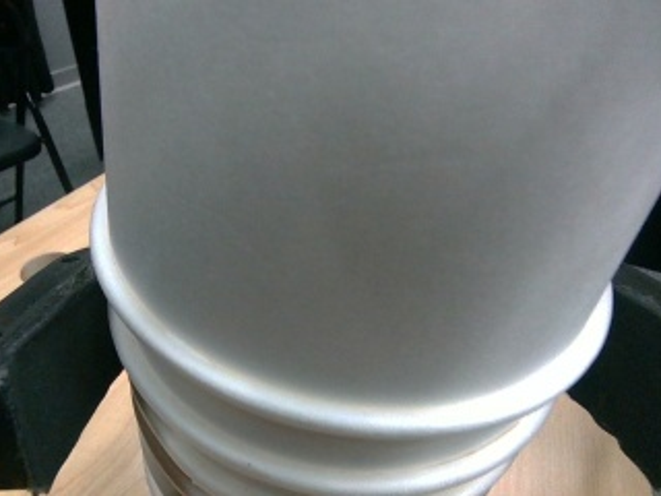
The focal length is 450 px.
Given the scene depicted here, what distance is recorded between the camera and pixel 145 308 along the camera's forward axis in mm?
52

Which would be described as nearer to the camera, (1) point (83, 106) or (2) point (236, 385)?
(2) point (236, 385)

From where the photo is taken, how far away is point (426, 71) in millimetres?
32

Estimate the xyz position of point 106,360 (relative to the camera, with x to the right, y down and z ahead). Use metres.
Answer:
(-0.041, 0.020, 0.077)

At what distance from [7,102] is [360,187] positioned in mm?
2148

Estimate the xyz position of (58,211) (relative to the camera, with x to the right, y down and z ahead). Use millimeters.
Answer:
(-310, -41, 483)

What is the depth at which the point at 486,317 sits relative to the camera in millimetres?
44

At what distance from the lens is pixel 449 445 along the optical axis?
0.053m

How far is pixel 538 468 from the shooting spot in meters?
0.319

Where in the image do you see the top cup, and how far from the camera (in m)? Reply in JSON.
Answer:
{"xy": [368, 195], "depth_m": 0.036}

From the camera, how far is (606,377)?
7.8 centimetres

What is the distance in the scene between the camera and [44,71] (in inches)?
88.19

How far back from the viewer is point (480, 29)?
0.102ft

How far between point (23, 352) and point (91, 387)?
0.059ft

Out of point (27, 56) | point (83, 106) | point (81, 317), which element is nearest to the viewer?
point (81, 317)

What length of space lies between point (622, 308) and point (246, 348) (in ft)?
0.203

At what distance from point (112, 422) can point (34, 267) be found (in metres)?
0.202

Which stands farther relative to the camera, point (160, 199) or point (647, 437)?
point (647, 437)
